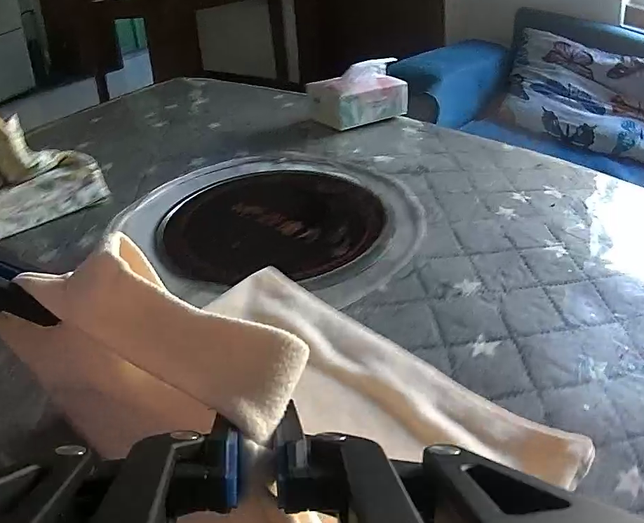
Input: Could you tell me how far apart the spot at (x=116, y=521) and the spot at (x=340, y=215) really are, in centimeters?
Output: approximately 48.6 cm
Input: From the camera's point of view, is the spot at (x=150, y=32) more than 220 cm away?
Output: yes
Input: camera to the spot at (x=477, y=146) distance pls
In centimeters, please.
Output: approximately 67.8 cm
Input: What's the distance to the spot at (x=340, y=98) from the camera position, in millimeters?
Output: approximately 693 mm
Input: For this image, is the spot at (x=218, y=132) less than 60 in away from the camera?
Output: yes
